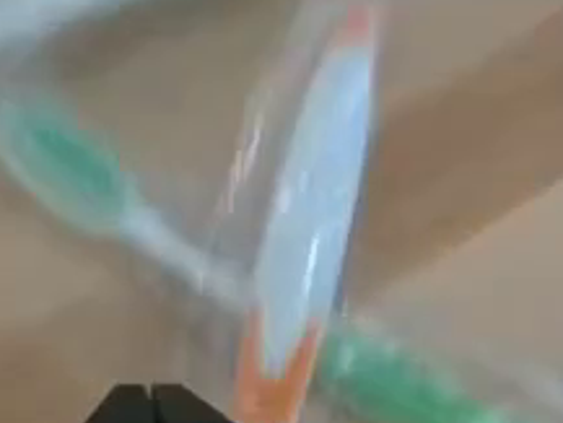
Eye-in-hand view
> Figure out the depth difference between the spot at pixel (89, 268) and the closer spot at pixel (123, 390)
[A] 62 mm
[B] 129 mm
[A] 62 mm
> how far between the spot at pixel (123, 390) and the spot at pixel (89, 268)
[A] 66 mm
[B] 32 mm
[A] 66 mm
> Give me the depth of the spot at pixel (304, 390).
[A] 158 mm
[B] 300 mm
[A] 158 mm
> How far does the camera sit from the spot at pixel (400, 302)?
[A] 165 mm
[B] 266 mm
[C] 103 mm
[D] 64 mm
[A] 165 mm
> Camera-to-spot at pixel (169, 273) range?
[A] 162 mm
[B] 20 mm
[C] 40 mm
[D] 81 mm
[A] 162 mm
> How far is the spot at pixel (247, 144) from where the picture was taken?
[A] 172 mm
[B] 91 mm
[A] 172 mm
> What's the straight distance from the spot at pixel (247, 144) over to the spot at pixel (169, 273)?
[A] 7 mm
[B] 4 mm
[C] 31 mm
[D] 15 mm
[C] 31 mm
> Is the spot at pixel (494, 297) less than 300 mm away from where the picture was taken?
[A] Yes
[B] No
[A] Yes
